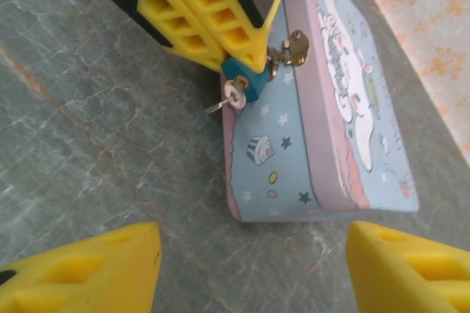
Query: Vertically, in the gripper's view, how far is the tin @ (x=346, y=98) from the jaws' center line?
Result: Up: 0.4 cm
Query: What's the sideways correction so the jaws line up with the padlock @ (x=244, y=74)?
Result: Left: 0.4 cm
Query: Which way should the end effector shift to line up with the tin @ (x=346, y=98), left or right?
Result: Right
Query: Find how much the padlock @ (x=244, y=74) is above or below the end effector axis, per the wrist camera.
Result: Up: 2.7 cm
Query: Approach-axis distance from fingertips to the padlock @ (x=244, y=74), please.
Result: 7.3 cm
